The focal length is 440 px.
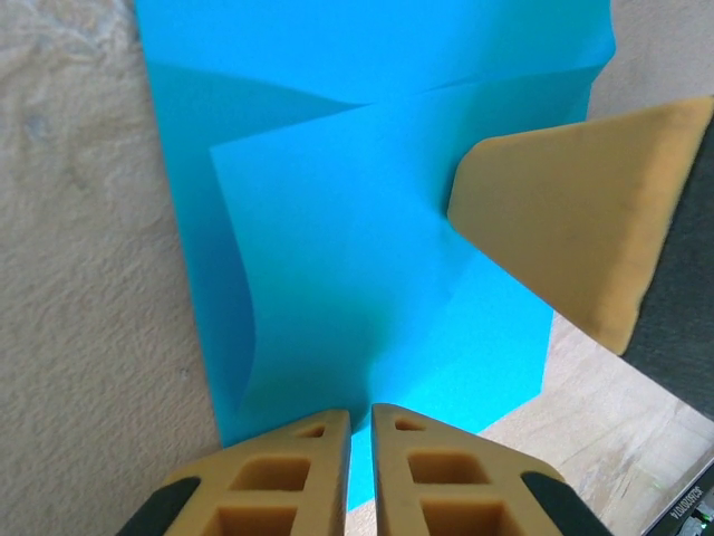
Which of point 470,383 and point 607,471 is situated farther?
point 607,471

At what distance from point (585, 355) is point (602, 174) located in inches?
4.35

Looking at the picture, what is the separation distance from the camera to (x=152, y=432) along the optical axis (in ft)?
0.23

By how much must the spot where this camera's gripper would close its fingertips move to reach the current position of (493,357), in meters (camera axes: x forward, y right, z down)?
(0.022, 0.037, -0.010)

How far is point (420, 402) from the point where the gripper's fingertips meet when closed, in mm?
19

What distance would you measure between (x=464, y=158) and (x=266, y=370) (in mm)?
54

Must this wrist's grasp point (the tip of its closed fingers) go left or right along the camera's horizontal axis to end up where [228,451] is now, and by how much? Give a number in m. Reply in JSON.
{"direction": "left", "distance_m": 0.022}

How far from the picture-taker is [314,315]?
78mm

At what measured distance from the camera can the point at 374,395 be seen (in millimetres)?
94

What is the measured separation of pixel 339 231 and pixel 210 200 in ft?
0.07

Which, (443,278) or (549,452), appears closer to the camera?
(443,278)

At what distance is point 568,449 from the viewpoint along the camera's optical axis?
0.17m

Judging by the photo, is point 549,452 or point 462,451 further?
point 549,452

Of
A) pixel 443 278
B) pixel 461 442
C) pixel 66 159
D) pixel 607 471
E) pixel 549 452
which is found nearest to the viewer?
pixel 66 159

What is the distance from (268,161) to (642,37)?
10.4 cm

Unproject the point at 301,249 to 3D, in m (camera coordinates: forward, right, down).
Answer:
(0.072, -0.008, -0.003)

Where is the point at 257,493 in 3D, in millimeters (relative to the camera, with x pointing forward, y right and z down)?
(60, -13, 32)

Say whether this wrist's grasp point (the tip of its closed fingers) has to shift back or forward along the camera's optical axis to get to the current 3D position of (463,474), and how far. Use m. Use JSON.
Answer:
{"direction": "back", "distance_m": 0.022}

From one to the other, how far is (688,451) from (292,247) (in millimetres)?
366

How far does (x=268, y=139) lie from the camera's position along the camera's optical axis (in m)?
0.06

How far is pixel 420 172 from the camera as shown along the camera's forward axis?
0.08 metres

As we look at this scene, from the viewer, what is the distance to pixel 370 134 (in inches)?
2.88

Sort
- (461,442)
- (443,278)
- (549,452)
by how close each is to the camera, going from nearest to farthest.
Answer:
(461,442), (443,278), (549,452)

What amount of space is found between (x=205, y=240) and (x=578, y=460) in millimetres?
190

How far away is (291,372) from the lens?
80mm

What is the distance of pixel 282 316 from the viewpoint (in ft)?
0.24

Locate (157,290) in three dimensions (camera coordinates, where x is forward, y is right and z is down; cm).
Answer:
(6.2, -2.8, 0.4)
